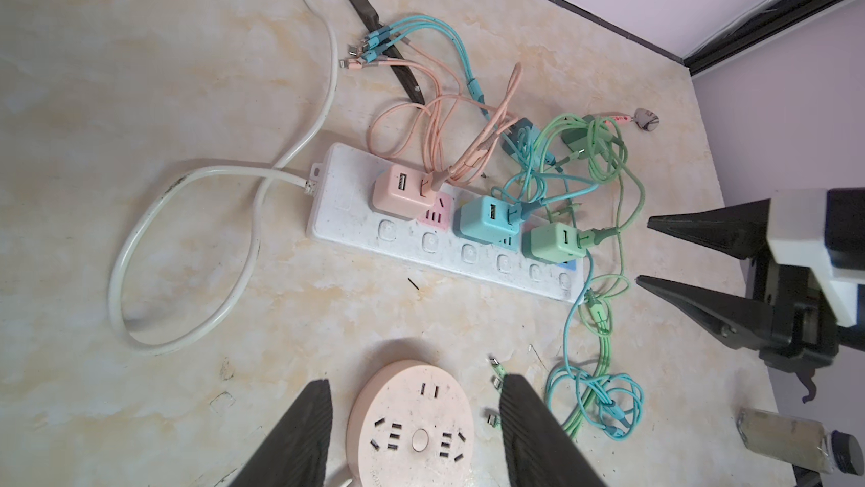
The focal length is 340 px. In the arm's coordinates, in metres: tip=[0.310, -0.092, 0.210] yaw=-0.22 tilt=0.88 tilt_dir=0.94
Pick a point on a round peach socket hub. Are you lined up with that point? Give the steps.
Round peach socket hub: pixel (411, 436)
Spot straight below the gripper: (300, 352)
Gap right in the picture: about 0.083 m
Gap up in the picture: about -0.057 m
Picture right, in the arm's axes = (cos(yaw), sin(yaw)) = (cos(-0.22), sin(-0.22)) = (0.976, -0.218)
Picture up, in the arm's axes = (-sin(yaw), cos(yaw)) = (0.218, 0.976)
Move = gap right * picture right + gap up * picture up = 0.083 * (0.976, -0.218) + (-0.057) * (0.218, 0.976) = (0.069, -0.074) m
New position = tip + move = (0.310, -0.092) + (0.069, -0.074) = (0.379, -0.166) m
Distance to move = sqrt(0.069^2 + (-0.074)^2) = 0.101 m
Lined up (within 0.02 m)? 0.101 >= 0.02, so no
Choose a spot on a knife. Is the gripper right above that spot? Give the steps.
Knife: pixel (362, 9)
Spot straight below the gripper: (300, 352)
Gap right in the picture: about 0.030 m
Gap up in the picture: about 0.313 m
Picture right, in the arm's axes = (cos(yaw), sin(yaw)) = (cos(-0.22), sin(-0.22)) = (0.976, -0.218)
Picture up, in the arm's axes = (-sin(yaw), cos(yaw)) = (0.218, 0.976)
Move = gap right * picture right + gap up * picture up = 0.030 * (0.976, -0.218) + 0.313 * (0.218, 0.976) = (0.098, 0.299) m
New position = tip + move = (0.310, -0.092) + (0.098, 0.299) = (0.408, 0.207) m
Distance to move = sqrt(0.098^2 + 0.299^2) = 0.315 m
Lined up (within 0.02 m)? 0.315 >= 0.02, so no
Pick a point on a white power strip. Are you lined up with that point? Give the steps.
White power strip: pixel (342, 207)
Spot straight below the gripper: (300, 352)
Gap right in the picture: about 0.018 m
Gap up in the picture: about 0.102 m
Picture right, in the arm's axes = (cos(yaw), sin(yaw)) = (cos(-0.22), sin(-0.22)) = (0.976, -0.218)
Picture up, in the arm's axes = (-sin(yaw), cos(yaw)) = (0.218, 0.976)
Move = gap right * picture right + gap up * picture up = 0.018 * (0.976, -0.218) + 0.102 * (0.218, 0.976) = (0.040, 0.096) m
New position = tip + move = (0.310, -0.092) + (0.040, 0.096) = (0.350, 0.004) m
Distance to move = sqrt(0.040^2 + 0.096^2) = 0.104 m
Lined up (within 0.02 m)? 0.104 >= 0.02, so no
